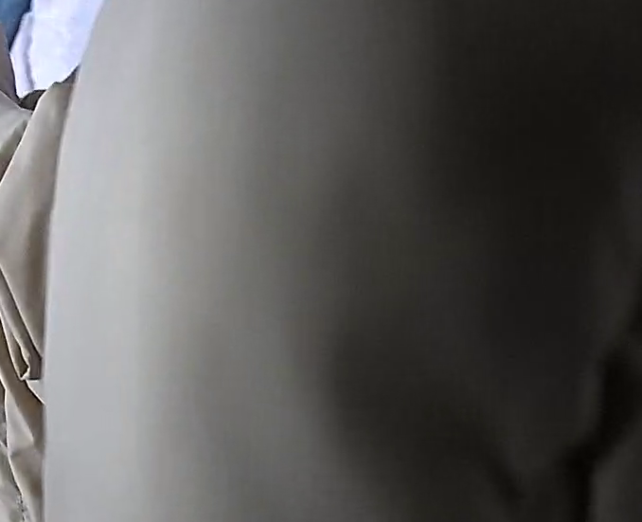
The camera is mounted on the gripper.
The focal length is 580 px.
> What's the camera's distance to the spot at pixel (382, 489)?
The depth is 4.3 centimeters.
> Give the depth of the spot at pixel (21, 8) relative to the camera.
That's 57.7 centimeters.
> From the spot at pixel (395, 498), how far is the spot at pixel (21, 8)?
The distance is about 72.0 centimeters.
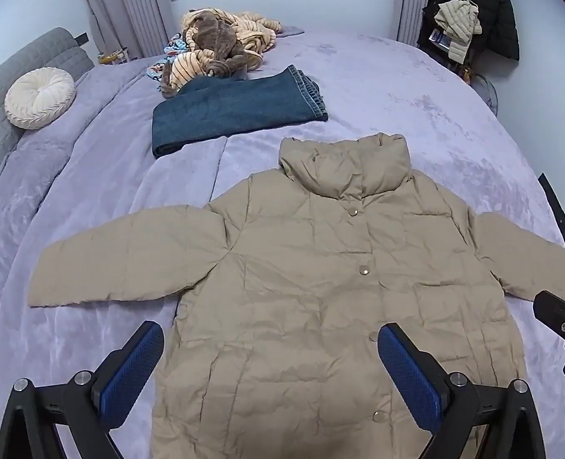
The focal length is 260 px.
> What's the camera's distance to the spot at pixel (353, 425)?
The depth is 22.2 centimeters.
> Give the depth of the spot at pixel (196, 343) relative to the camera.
That's 29.2 centimeters.
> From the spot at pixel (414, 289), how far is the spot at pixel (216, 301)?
The distance is about 28.2 centimeters.
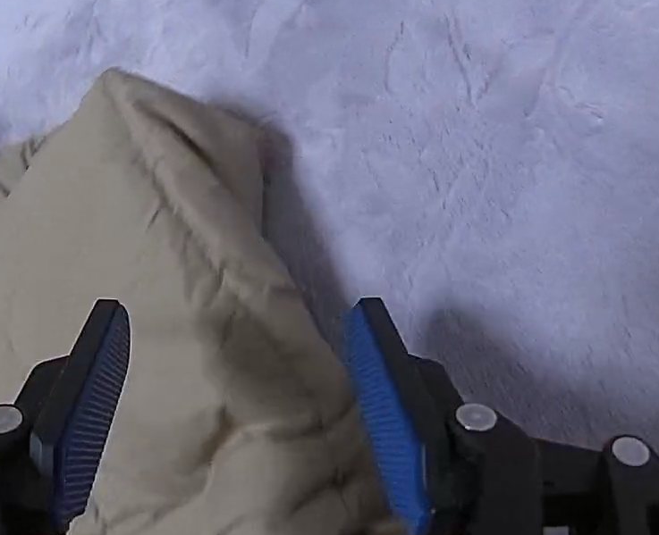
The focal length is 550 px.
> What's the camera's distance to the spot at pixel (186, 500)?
The depth is 15.2 centimeters.
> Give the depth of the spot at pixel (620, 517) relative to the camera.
That's 6.2 centimeters.
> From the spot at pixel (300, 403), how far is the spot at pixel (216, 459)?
The distance is about 2.9 centimeters.
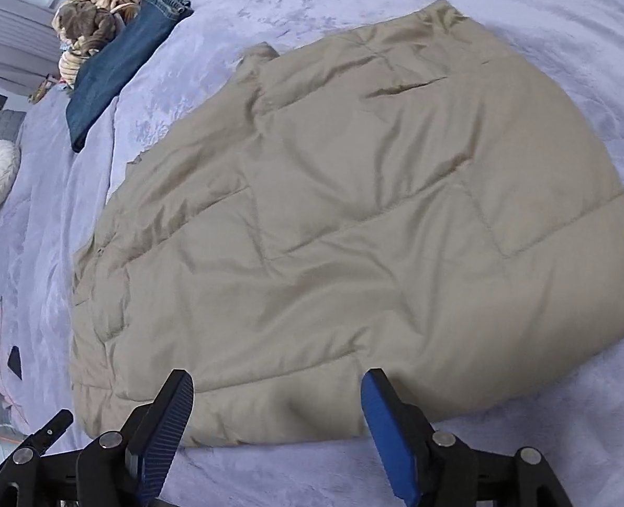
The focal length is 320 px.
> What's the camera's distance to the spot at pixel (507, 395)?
The depth is 11.1 centimeters.
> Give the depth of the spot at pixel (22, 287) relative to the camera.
That's 59.5 centimeters.
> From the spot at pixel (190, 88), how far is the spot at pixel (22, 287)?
The distance is about 71.4 centimeters.
